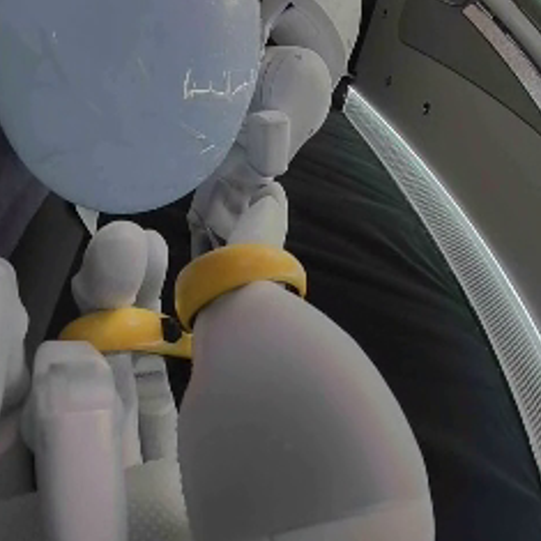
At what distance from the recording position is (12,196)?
0.19 meters

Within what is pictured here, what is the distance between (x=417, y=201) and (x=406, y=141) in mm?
397

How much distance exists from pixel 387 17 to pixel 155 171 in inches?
108.61

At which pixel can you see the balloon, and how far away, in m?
(125, 17), 0.102 m

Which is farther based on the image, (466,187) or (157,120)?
(466,187)

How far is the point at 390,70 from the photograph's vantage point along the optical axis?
2184 mm

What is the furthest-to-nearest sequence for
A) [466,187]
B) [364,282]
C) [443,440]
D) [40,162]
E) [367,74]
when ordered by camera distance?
[367,74] > [466,187] > [364,282] > [443,440] > [40,162]

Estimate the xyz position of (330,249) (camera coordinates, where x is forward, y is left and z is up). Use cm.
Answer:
(124.9, -23.9, 6.7)

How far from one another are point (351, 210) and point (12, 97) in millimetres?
1517

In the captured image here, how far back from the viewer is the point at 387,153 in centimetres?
214.1

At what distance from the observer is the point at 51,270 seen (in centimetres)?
30.6

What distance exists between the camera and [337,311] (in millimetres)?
1049

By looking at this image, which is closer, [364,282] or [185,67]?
[185,67]

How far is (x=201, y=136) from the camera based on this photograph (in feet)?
0.50

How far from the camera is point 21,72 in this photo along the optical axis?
0.10m

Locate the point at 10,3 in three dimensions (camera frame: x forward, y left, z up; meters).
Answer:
(0.087, 0.105, 0.101)

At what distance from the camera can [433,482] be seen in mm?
802

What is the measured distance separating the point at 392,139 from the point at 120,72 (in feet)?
7.57
